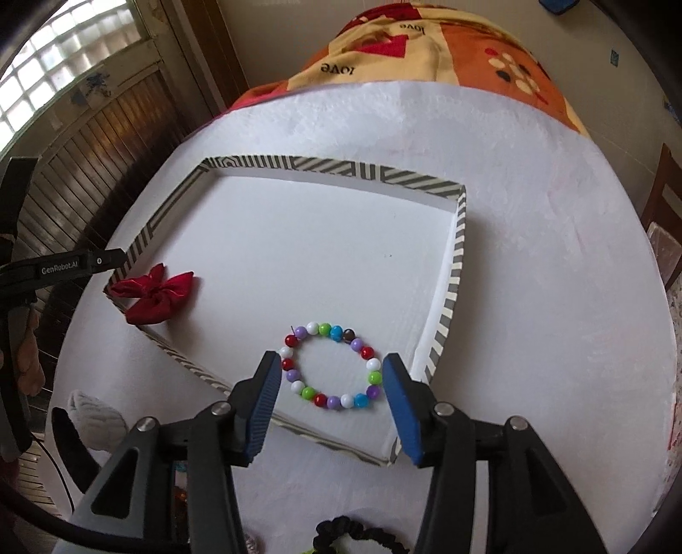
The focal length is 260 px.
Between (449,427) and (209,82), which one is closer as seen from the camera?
(449,427)

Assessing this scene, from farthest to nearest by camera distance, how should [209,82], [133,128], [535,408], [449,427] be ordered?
[209,82], [133,128], [535,408], [449,427]

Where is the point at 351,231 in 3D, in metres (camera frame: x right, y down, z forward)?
(0.021, -0.054, 0.233)

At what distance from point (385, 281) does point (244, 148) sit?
27.8 centimetres

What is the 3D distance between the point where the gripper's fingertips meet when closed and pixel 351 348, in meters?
0.06

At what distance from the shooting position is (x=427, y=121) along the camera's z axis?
249mm

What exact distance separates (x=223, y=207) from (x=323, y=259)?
0.16 m

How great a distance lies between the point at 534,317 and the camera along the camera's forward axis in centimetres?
16.6

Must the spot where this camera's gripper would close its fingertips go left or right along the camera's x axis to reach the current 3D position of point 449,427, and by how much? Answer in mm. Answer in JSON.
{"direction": "right", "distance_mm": 35}

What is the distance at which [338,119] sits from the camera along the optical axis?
28.2cm

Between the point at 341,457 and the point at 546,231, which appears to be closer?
the point at 341,457

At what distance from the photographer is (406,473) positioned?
13.6cm

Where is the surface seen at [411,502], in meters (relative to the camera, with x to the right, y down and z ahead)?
(0.055, 0.140, 0.124)

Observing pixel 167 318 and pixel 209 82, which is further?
pixel 209 82

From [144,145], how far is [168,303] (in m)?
0.48

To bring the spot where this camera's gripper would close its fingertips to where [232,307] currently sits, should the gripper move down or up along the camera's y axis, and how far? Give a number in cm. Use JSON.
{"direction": "up", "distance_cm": 2.2}

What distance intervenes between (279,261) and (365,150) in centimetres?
16.4

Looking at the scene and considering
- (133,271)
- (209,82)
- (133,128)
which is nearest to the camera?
(133,271)

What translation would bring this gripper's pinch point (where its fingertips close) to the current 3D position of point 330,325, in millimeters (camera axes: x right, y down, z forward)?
(0, -11, 65)

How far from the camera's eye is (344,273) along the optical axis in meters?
0.21

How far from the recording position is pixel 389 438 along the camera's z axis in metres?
0.15

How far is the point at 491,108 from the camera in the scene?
0.744ft

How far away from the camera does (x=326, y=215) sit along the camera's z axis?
248 millimetres

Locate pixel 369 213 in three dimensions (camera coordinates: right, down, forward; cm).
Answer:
(3.9, -7.4, 24.1)

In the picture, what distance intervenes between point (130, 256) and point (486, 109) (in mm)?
480

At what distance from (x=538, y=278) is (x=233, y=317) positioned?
0.902 ft

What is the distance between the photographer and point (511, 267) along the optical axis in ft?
0.63
